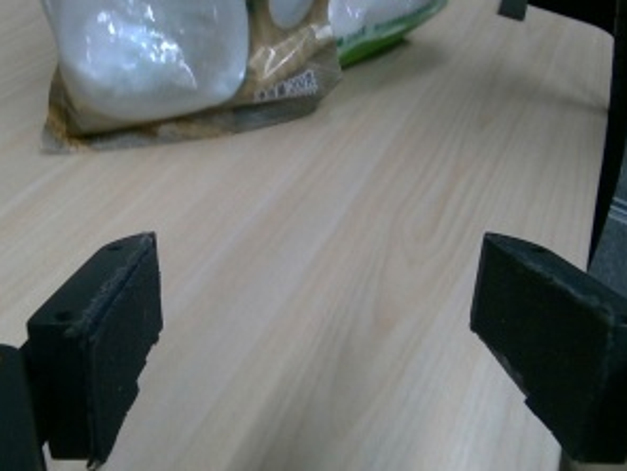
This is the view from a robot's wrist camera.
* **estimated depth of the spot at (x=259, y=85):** 22.6 cm.
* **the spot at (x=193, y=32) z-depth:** 21.8 cm.
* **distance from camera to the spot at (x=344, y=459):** 14.7 cm.
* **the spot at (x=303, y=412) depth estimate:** 15.4 cm.
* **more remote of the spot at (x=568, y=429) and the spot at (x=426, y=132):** The spot at (x=426, y=132).
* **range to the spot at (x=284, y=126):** 24.6 cm.
